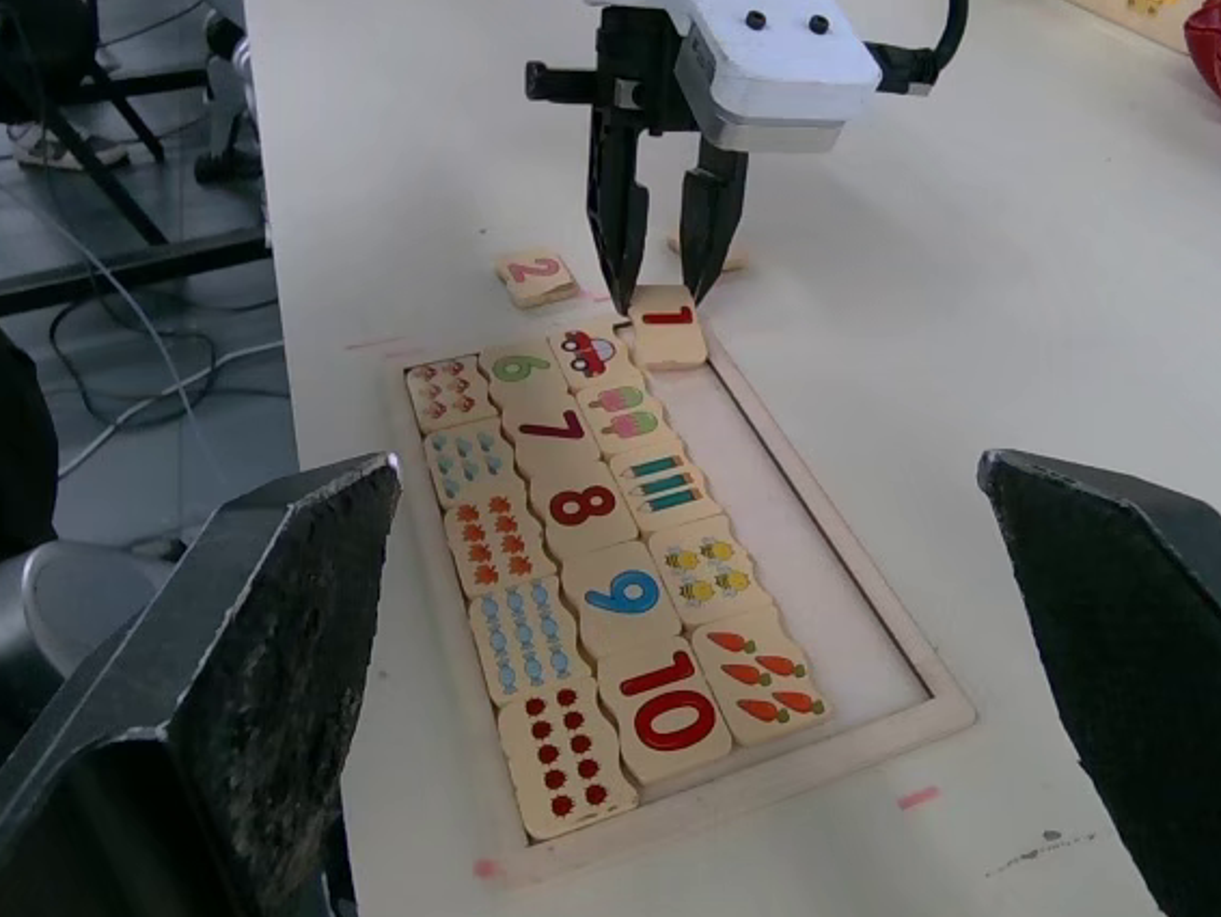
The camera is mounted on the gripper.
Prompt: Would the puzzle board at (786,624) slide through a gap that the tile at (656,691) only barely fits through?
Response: no

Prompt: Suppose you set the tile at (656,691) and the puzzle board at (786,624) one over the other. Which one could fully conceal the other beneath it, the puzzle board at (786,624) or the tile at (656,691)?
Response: the puzzle board

